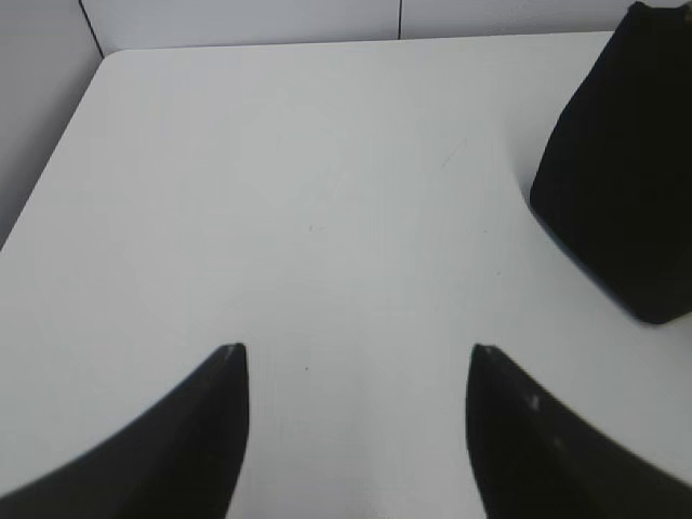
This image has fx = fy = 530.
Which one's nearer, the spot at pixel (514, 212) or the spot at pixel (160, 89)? spot at pixel (514, 212)
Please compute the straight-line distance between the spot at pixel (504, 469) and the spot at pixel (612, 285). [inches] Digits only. 12.5
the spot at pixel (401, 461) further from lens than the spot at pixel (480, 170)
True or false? False
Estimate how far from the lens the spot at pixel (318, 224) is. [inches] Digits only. 17.1
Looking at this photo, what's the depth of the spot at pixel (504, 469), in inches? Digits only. 3.7
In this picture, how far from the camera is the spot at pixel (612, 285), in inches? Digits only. 14.6
